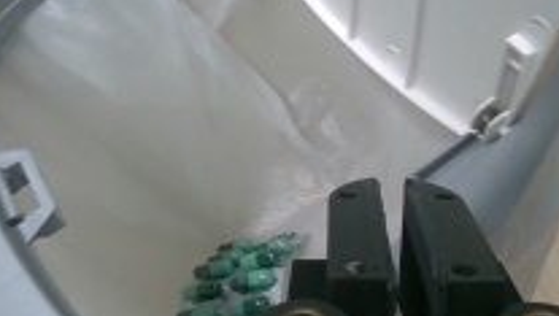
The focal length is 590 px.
Query: Does the camera see the surface at (82, 163) from a shorter distance than the surface at (379, 47)? Return JSON.
Result: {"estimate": false}
Query: How far do you reckon the surface at (9, 155) is from the thin white liner bag located at (152, 114), in m? Return JSON.
Result: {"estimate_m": 0.089}
Query: What margin of depth does the thin white liner bag located at (152, 114) have over the surface at (9, 155), in m? Return JSON.
Result: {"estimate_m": 0.083}
Query: Where along the depth axis is the surface at (276, 179), counting from the camera, in m? Return JSON.
Result: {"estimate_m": 0.308}
Query: Tell me the distance from the viewpoint to the surface at (211, 90). Measure in m. Return JSON.
Result: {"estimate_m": 0.280}
Query: Estimate the true distance between the surface at (211, 90) and the surface at (276, 179). Measure in m. Return JSON.
Result: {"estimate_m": 0.059}
